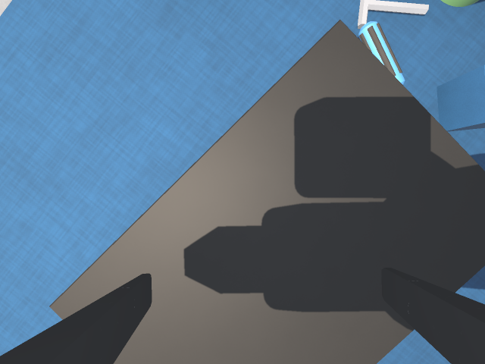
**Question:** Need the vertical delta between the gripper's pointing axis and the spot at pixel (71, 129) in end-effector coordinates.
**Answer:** 9.3 centimetres up

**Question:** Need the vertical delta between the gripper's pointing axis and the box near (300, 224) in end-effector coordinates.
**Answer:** 2.1 centimetres up

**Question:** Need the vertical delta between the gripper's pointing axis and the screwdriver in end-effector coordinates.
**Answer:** 15.4 centimetres up

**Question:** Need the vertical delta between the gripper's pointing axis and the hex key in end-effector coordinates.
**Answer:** 19.3 centimetres up

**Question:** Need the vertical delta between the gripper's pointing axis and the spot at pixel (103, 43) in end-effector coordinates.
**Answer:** 16.9 centimetres up

